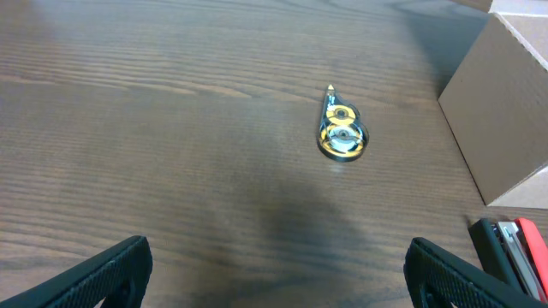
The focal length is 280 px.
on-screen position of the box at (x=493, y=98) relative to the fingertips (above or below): above
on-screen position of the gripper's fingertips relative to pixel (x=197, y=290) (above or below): above
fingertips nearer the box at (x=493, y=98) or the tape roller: the tape roller
